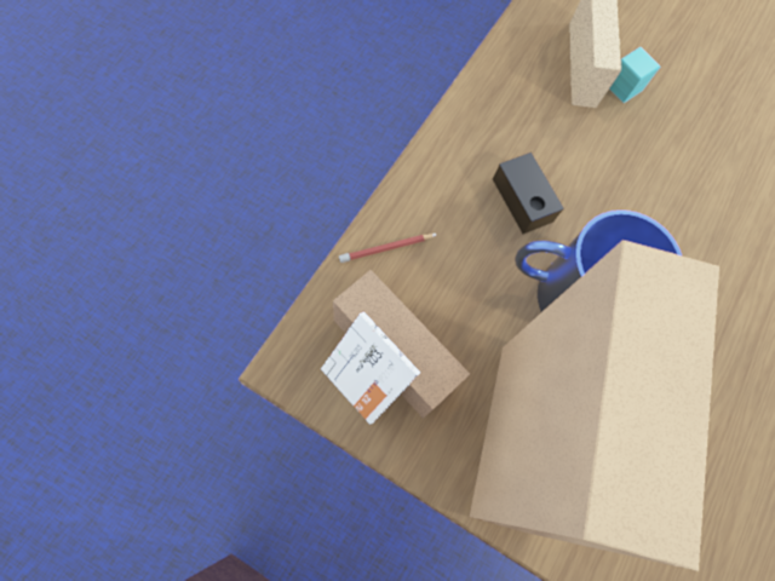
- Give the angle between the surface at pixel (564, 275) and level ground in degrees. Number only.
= 90
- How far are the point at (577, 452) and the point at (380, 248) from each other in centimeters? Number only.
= 30
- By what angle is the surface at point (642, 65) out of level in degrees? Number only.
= 0
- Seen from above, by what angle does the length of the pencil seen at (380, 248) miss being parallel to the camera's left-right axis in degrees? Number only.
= 17
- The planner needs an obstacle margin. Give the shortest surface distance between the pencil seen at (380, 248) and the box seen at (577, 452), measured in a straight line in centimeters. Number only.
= 12
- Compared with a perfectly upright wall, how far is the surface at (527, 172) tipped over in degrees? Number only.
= 90
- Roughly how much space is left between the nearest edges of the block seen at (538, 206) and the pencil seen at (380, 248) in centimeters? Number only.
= 8
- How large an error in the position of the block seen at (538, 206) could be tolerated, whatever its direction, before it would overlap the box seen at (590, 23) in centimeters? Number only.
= 10
